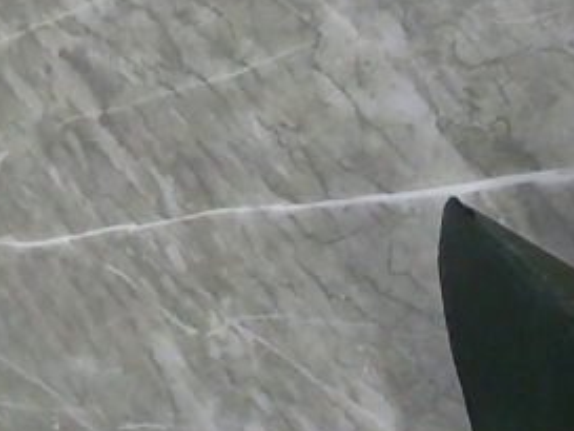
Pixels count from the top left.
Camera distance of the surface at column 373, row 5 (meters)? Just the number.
0.196
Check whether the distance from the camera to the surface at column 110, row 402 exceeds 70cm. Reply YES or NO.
NO
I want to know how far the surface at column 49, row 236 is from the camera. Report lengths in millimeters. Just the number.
319
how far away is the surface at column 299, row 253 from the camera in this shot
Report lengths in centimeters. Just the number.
23.8
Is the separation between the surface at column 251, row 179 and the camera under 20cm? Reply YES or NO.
NO
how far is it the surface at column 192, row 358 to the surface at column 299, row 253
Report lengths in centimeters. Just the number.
7.0
